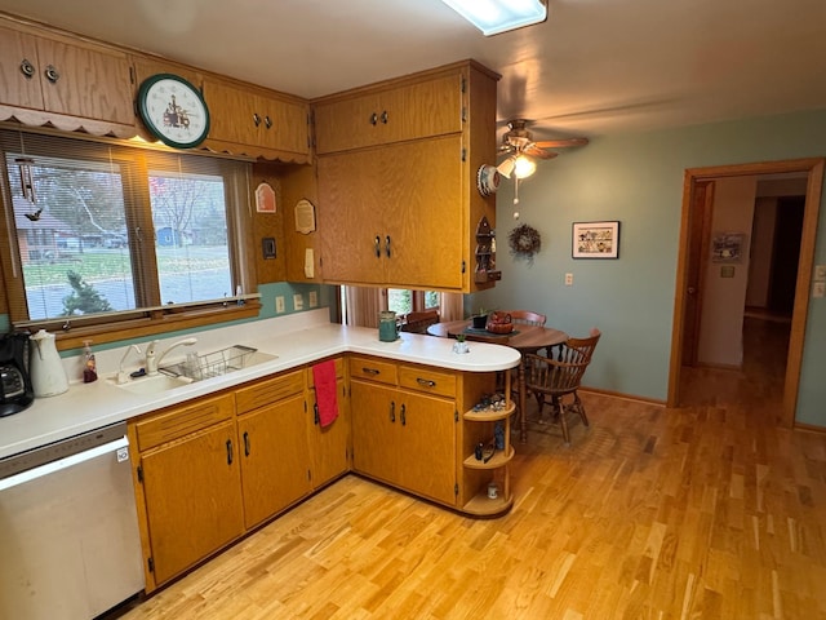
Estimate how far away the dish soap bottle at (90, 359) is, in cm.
218.9
